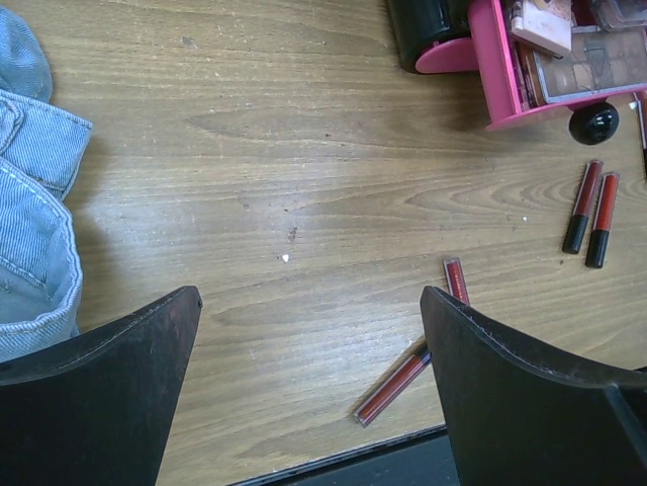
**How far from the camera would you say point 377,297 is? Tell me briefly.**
Looks like 12.2in.

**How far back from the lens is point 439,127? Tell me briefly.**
Around 13.6in.

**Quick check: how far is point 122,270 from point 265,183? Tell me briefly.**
4.4in

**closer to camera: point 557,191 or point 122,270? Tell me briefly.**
Point 122,270, it seems.

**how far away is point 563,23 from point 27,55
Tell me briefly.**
roughly 12.8in

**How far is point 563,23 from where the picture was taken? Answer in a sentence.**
The depth is 10.0in.

